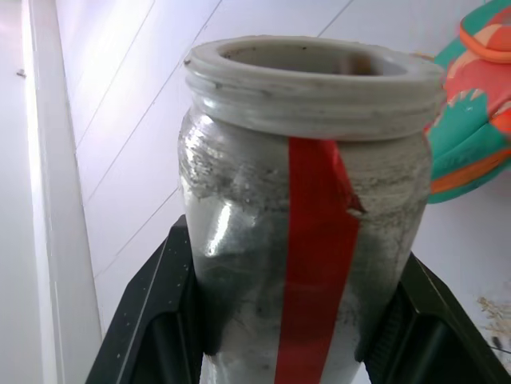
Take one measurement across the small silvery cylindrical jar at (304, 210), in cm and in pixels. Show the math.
Real size ≈ 4.5 cm
Edges: (185, 210), (422, 210)
Size in the image = 422 − 185 = 237 px
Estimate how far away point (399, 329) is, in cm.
6.2
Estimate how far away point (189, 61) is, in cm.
5.7
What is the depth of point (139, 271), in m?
0.065
